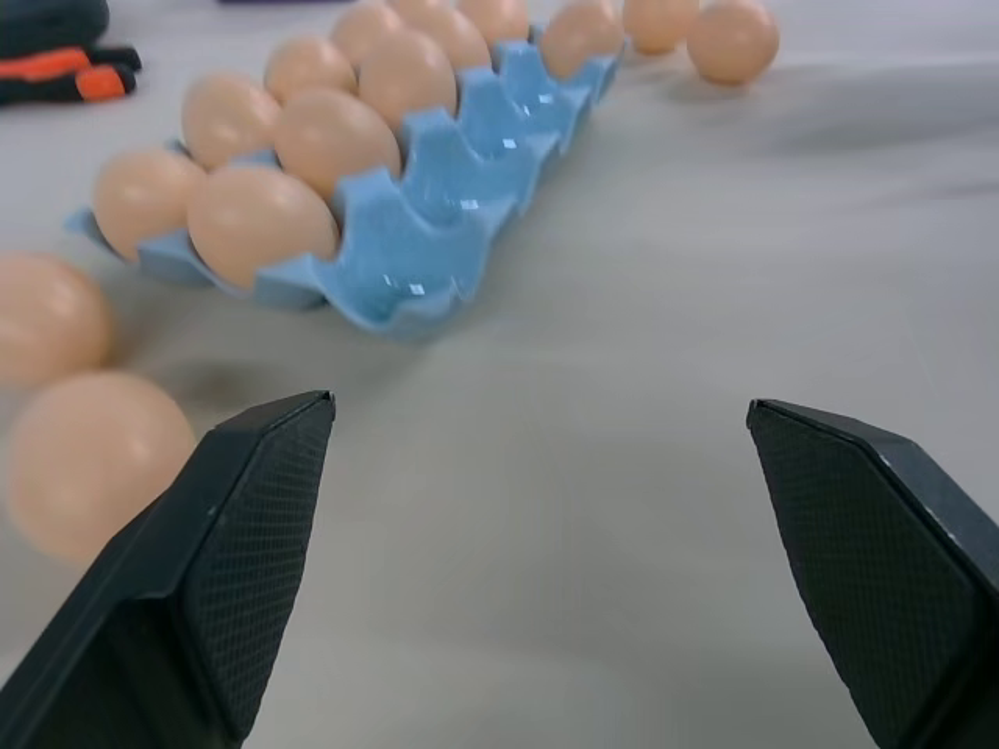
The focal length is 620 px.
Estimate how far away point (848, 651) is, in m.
0.07
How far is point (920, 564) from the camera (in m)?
0.06
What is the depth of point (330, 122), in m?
0.20
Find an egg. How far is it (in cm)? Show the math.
Location: (227, 116)
Opposite edges: (183, 132), (272, 97)
Apparent span = √((272 - 183)² + (132 - 97)²) = 96 px
Actual span ≈ 3.5 cm
Depth = focal length × actual span / apparent span = 620 × 3.5 / 96 = 22.6 cm
